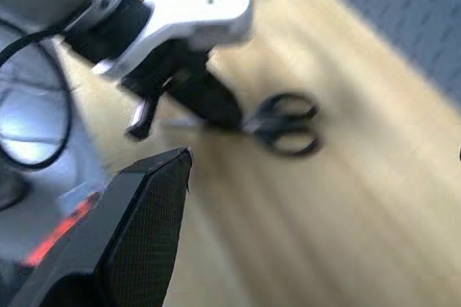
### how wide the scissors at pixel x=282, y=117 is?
Around 5.4 centimeters across.

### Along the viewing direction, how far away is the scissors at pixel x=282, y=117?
That's 34.9 centimeters.

